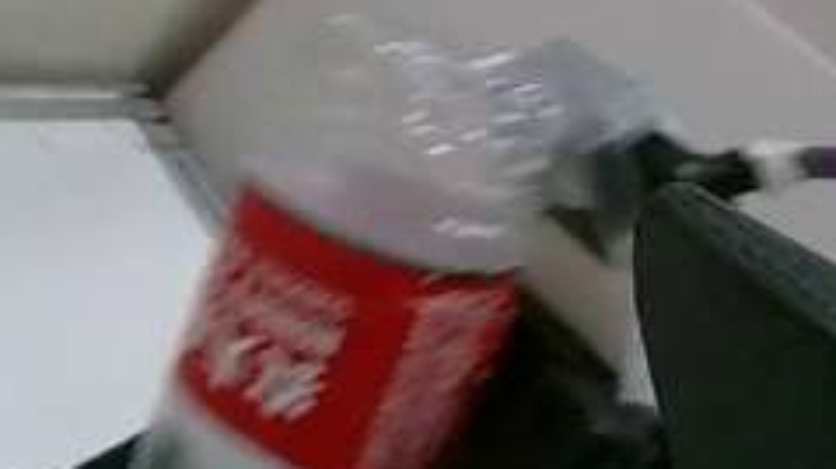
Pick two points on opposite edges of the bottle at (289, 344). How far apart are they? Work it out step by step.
Actual size ~ 6.2 cm
Edges: (194, 307), (465, 412)
Apparent size = sqrt((465 - 194)**2 + (412 - 307)**2) = 291 px
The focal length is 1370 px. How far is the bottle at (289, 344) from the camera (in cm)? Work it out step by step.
Distance = focal length * actual size / apparent size = 1370 * 6.2 / 291 = 29.2 cm
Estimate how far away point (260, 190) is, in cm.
28.7
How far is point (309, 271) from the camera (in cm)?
28.0
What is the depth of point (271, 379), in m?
0.288
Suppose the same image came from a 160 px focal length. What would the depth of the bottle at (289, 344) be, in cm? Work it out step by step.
Distance = focal length * actual size / apparent size = 160 * 6.2 / 291 = 3.4 cm
